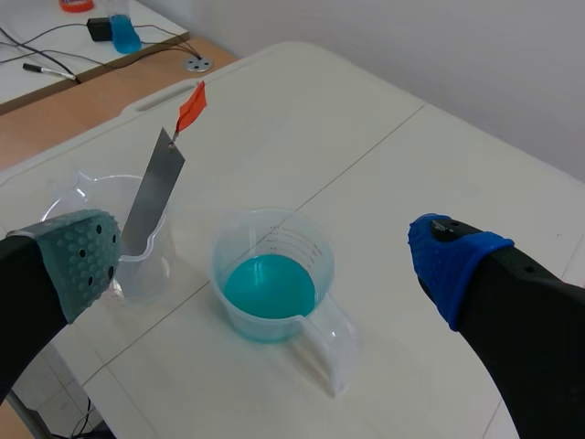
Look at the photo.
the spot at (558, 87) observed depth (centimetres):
52.9
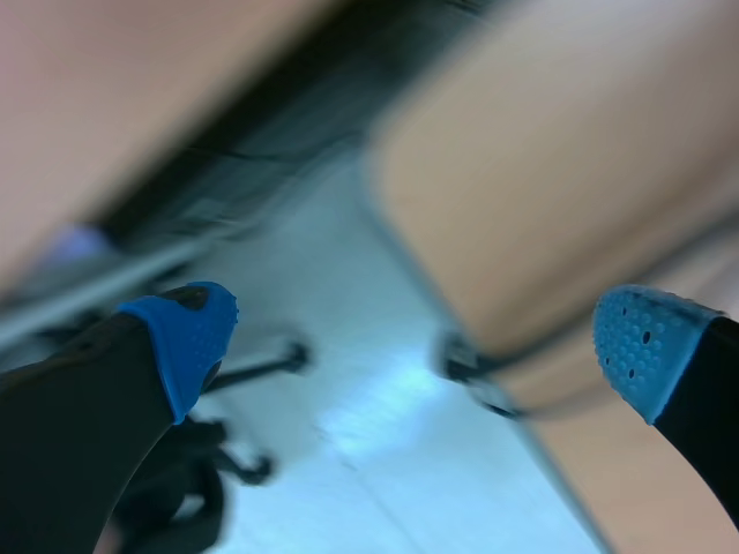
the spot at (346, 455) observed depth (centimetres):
124.2
